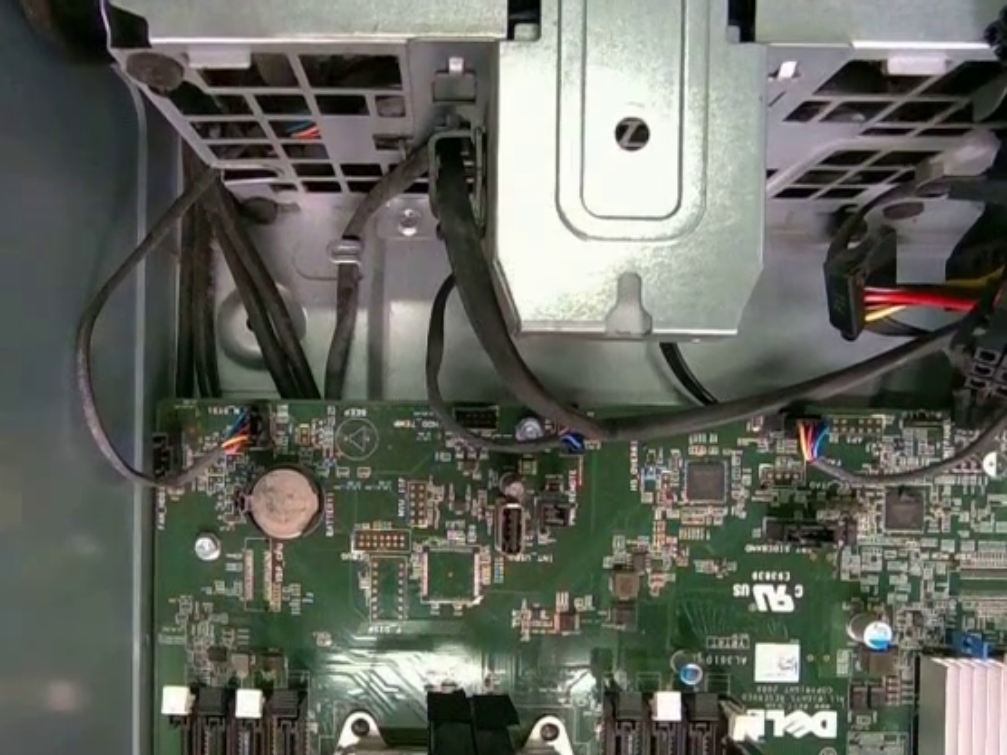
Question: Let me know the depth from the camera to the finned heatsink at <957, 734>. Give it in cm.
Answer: about 20.0 centimeters

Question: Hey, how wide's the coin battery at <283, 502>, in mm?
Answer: about 22 millimeters

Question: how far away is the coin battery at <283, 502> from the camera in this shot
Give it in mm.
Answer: about 206 millimeters

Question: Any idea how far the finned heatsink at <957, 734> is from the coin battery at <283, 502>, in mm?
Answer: about 202 millimeters

